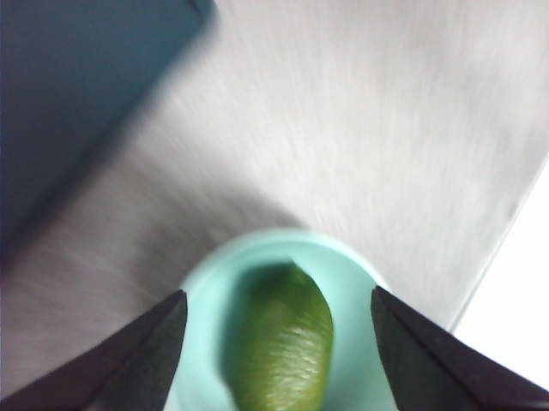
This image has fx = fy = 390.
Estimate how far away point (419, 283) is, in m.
0.260
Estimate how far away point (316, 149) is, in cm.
26.0
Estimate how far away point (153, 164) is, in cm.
23.5
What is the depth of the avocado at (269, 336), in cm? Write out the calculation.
Actual size ≈ 5.0 cm
Edges: (235, 336), (333, 336)
Size in the image = 333 - 235 = 98 px
Distance = focal length · actual size / size in the image = 390 · 5.0 / 98 = 19.9 cm
